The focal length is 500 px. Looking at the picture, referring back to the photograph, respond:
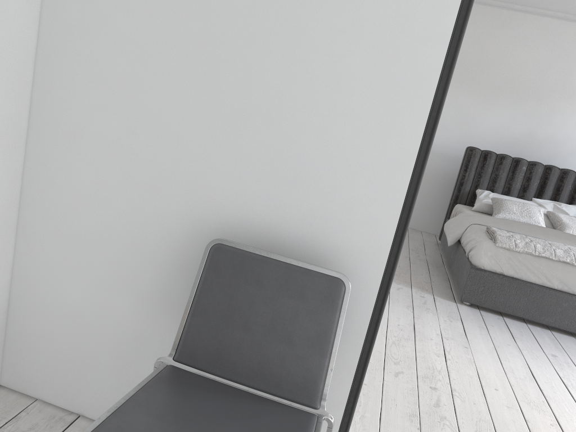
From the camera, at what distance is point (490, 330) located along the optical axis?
3.45 metres

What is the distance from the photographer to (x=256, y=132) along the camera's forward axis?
1434 mm

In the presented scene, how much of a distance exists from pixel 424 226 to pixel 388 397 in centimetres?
422

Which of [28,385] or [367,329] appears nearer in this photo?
[367,329]

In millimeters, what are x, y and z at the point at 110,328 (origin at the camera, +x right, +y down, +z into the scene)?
(-590, 381, 1658)

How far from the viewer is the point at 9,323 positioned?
68.7 inches

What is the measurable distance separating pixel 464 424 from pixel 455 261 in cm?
240

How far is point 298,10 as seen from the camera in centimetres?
135

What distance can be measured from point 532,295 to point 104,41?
3423 millimetres

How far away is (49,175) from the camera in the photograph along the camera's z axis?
1609mm

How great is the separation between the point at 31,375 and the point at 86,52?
1130 mm

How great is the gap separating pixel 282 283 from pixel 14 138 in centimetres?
96

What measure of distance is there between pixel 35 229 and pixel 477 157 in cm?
492

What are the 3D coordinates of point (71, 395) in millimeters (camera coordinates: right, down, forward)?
(-754, 633, 1739)

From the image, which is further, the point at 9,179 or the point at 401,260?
the point at 401,260

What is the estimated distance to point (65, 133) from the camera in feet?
5.15

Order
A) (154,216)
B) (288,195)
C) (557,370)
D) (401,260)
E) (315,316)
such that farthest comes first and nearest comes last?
(401,260), (557,370), (154,216), (288,195), (315,316)

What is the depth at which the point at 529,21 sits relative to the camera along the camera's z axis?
5643 millimetres

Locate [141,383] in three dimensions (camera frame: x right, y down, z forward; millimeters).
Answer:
(-369, 428, 1258)

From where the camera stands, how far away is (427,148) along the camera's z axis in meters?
1.49

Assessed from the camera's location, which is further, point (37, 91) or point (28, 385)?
point (28, 385)

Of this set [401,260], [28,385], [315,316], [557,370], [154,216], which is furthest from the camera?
[401,260]

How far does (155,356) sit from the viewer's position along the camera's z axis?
64.5 inches
